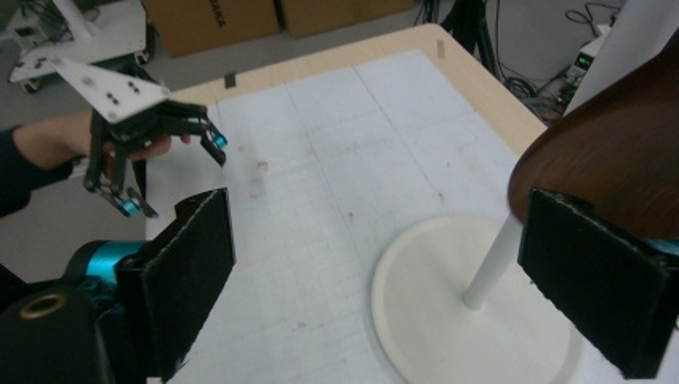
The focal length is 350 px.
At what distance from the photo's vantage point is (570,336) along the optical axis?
33.0cm

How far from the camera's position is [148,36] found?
6.329 ft

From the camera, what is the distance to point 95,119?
347 mm

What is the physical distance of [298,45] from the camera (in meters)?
1.816

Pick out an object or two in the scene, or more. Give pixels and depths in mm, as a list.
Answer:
- dark bowl [609,168]: 128 mm

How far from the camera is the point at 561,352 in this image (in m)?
0.323

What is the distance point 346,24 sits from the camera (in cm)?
191.0

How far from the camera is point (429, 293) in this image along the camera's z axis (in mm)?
365

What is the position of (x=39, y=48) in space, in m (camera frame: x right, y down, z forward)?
(-1.624, -0.774, 1.874)

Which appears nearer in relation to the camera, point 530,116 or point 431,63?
point 530,116

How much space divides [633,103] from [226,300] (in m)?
0.386

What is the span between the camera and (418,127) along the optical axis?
0.525 m

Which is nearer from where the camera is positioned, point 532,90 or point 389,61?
point 389,61

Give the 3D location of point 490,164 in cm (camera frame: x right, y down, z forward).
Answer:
(20.7, -3.8, 47.3)

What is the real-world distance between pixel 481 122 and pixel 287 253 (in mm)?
343

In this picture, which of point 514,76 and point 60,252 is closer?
point 60,252

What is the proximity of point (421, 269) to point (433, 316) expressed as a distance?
0.166 ft

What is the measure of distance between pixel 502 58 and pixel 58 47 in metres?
2.296
